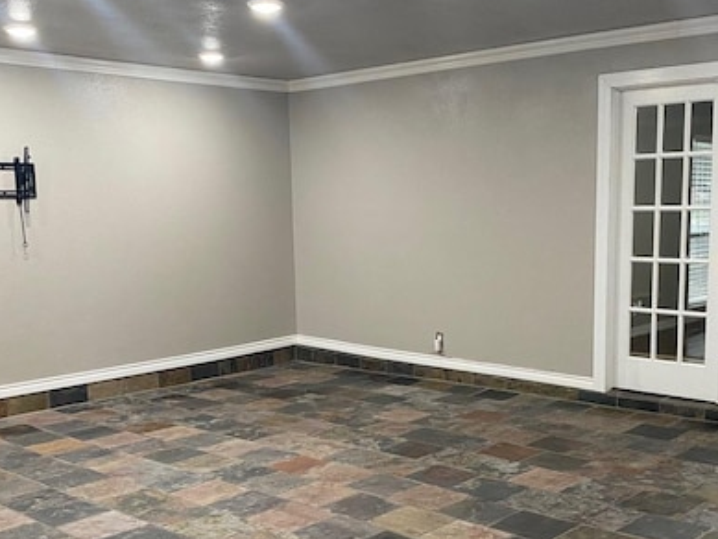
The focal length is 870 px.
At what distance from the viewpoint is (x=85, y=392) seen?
6532 millimetres

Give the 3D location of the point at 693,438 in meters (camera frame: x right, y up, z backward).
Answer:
(2.02, -1.02, -5.12)

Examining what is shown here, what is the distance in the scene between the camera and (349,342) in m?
7.62

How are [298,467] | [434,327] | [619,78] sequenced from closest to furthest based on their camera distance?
[298,467] → [619,78] → [434,327]

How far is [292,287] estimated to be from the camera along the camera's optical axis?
800 cm

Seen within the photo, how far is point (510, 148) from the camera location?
6378 mm

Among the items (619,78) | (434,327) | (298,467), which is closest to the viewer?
(298,467)

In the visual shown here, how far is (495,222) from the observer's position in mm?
6496

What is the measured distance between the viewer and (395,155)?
23.5 ft

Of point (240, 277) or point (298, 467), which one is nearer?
point (298, 467)

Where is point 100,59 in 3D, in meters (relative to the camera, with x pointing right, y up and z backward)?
(-1.88, 1.52, -6.53)

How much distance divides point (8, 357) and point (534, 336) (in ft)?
12.3

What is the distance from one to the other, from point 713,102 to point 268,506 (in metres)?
3.70

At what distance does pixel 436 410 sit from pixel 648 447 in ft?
5.05

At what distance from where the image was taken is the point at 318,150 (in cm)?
770

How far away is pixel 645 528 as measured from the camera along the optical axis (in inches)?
147

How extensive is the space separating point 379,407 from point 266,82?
313cm

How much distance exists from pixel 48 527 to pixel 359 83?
179 inches

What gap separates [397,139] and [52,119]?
2.61m

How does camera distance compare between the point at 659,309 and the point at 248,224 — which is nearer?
the point at 659,309

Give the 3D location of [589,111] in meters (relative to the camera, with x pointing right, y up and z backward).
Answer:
(1.57, 1.07, -5.93)

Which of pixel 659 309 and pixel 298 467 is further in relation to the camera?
pixel 659 309

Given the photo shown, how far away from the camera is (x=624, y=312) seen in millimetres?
5937
